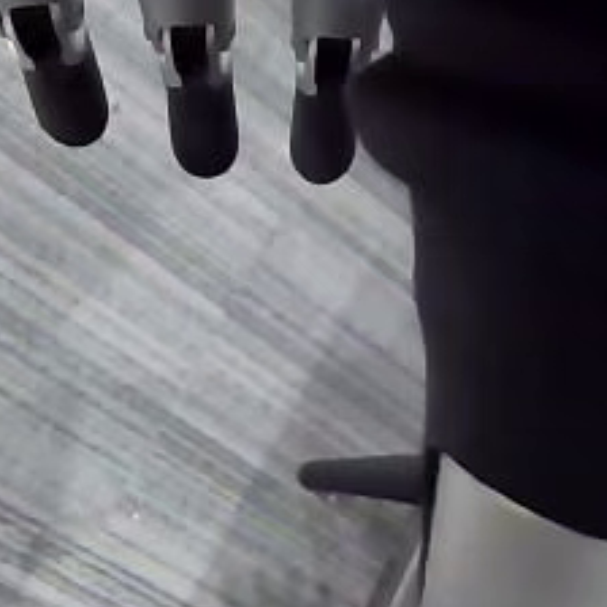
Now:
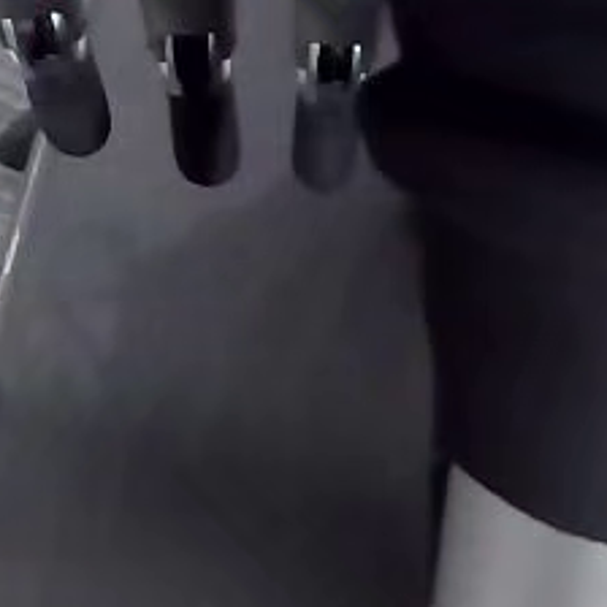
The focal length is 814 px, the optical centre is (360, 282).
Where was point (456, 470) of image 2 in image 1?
on the gripper
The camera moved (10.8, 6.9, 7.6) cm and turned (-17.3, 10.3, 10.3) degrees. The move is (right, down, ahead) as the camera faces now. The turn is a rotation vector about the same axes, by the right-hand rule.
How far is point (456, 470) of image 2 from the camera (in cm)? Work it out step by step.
Same point in image 1: it moves with the camera, so can't triangulate
Depth ≈ 7.7 cm
